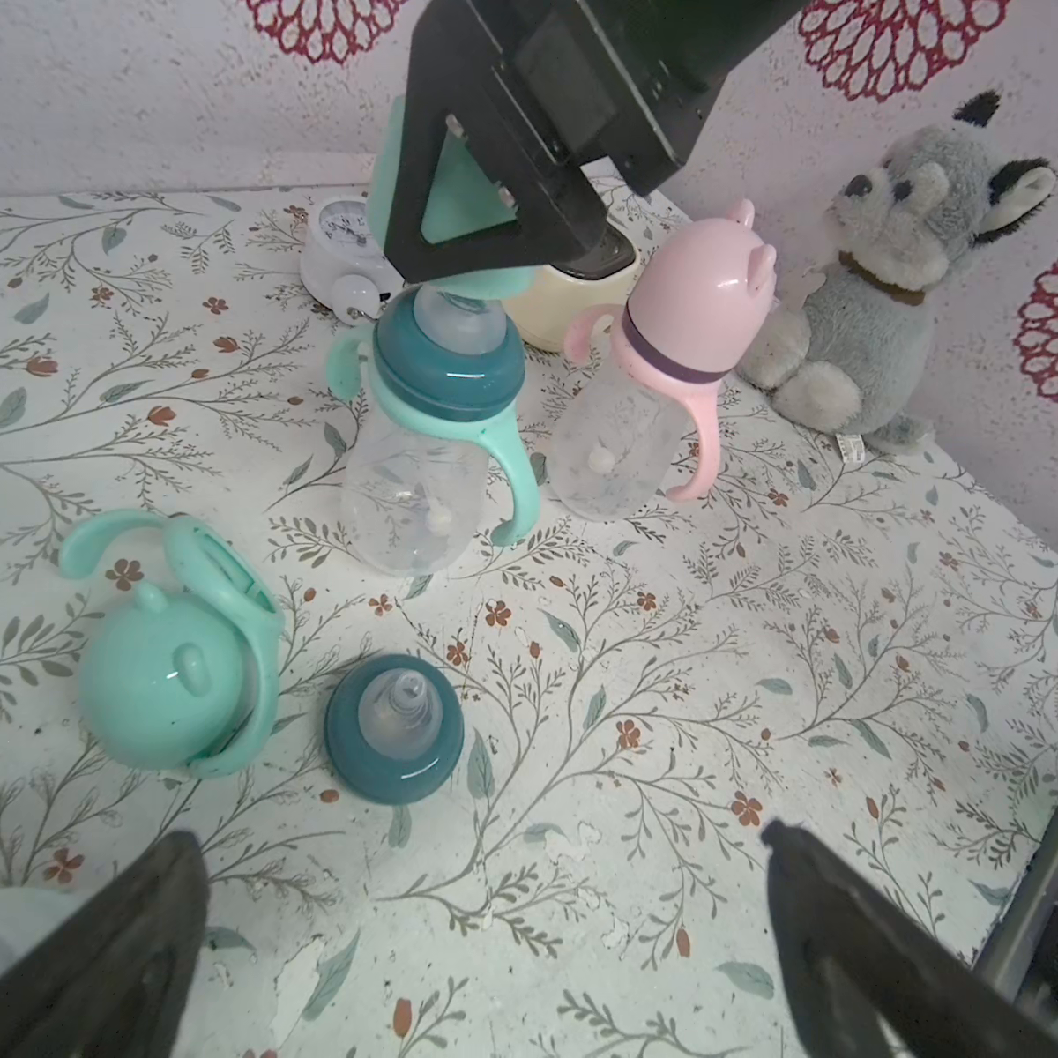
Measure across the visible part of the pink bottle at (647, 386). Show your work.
True span ≈ 17.8 cm
Edge pixels: (604, 521), (701, 219)
Span in the image = √((701 - 604)² + (521 - 219)²) = 317 px
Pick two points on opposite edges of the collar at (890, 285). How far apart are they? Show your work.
True span ≈ 7.4 cm
Edge pixels: (838, 259), (922, 302)
Span in the image = √((922 - 838)² + (302 - 259)²) = 94 px
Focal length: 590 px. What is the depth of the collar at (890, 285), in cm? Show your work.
Depth = focal length × true span / span in the image = 590 × 7.4 / 94 = 46.4 cm
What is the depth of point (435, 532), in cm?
30.9
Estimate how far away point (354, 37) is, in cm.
51.4
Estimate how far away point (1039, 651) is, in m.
0.469
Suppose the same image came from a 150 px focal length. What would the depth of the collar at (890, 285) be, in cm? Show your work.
Depth = focal length × true span / span in the image = 150 × 7.4 / 94 = 11.8 cm
